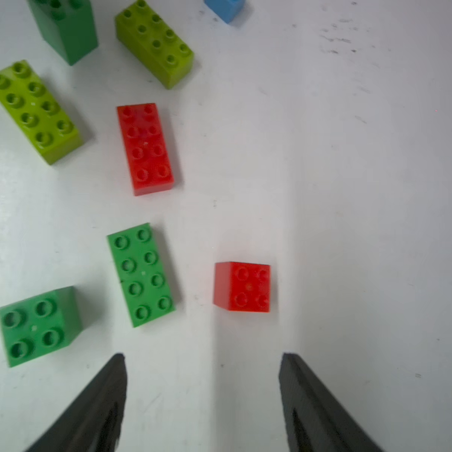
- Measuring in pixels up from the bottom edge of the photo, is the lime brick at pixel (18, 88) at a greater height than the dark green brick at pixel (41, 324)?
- yes
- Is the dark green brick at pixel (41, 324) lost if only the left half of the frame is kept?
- no
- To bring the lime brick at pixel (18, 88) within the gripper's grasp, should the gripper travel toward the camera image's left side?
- yes
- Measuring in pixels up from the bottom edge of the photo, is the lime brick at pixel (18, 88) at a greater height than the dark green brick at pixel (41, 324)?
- yes
